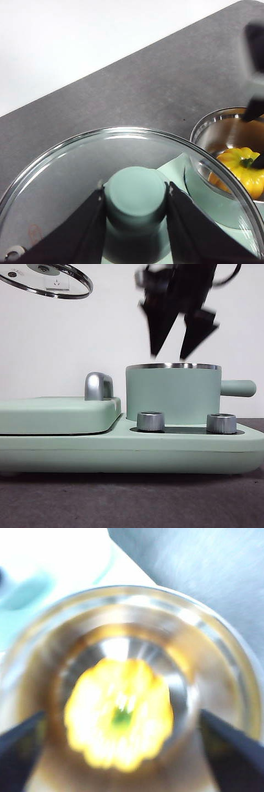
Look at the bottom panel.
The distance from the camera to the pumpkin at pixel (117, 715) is 17 centimeters.
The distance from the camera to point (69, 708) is 17 centimeters.
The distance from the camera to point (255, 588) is 28 centimeters.
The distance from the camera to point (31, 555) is 17 centimeters.
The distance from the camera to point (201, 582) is 28 centimeters.
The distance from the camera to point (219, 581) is 28 centimeters.
